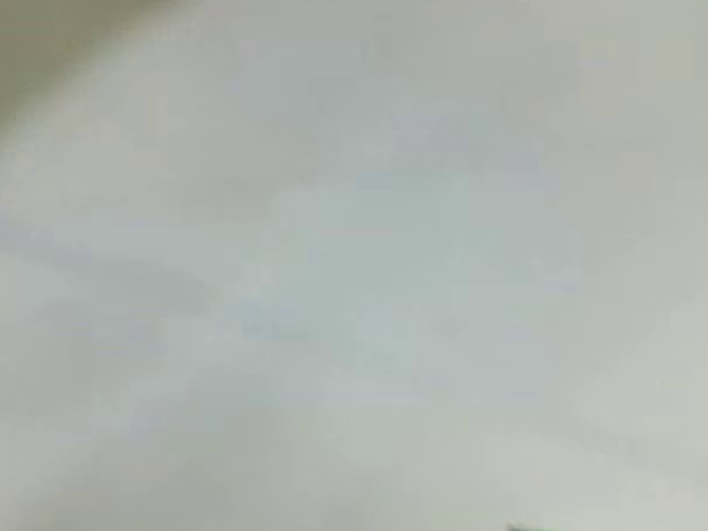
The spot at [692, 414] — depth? about 31.0cm
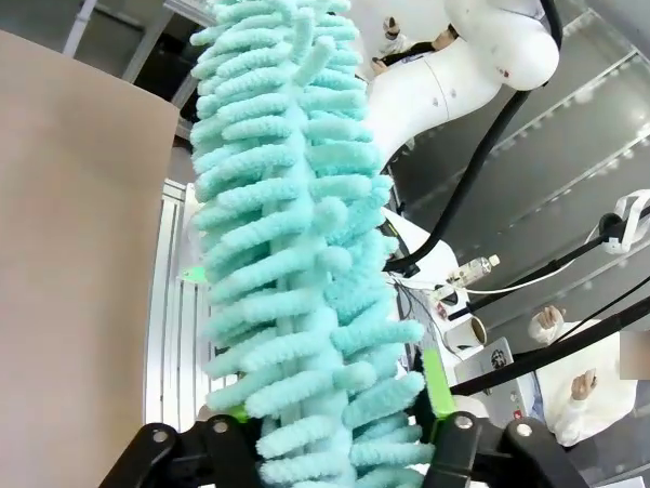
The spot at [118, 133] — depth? about 58.4cm
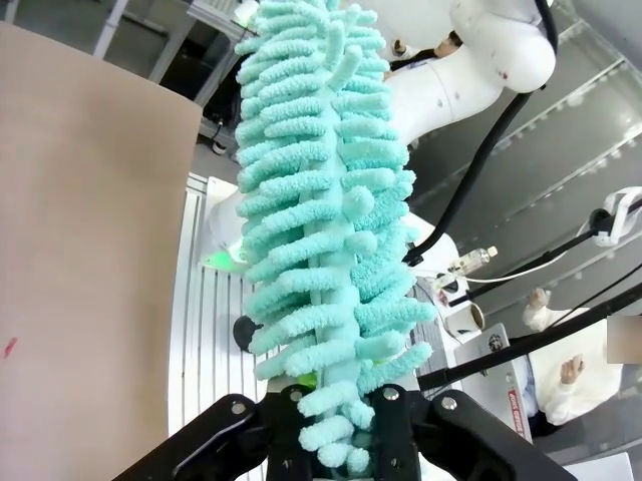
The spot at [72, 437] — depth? about 30.5cm
